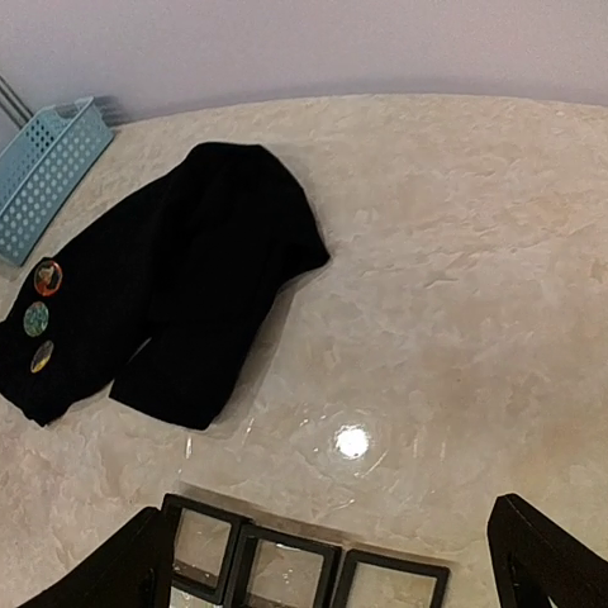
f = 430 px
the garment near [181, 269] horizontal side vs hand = Left
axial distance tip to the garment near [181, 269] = 283 millimeters
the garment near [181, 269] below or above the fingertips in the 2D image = Above
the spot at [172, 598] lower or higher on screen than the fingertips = Lower
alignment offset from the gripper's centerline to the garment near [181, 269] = Left: 121 millimeters, then down: 38 millimeters
